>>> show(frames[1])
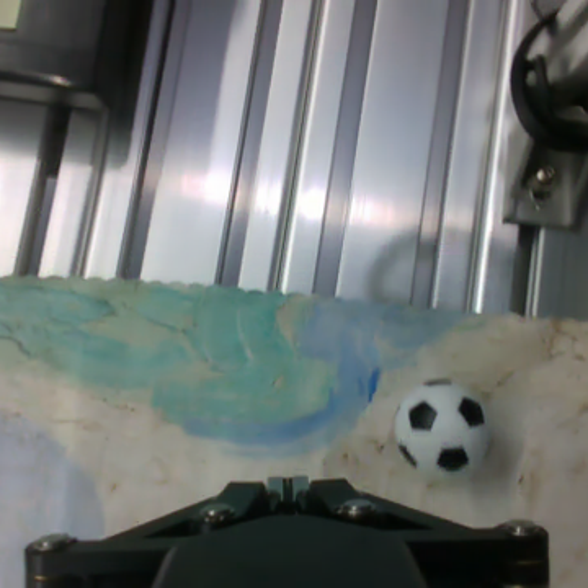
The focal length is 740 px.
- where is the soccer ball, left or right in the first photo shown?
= right
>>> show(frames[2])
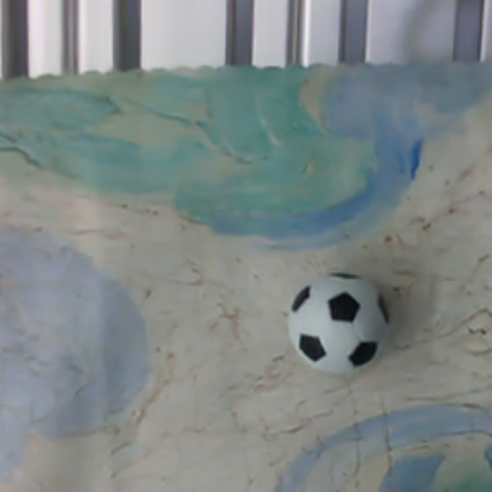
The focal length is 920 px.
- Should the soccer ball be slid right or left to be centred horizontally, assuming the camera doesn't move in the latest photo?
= left
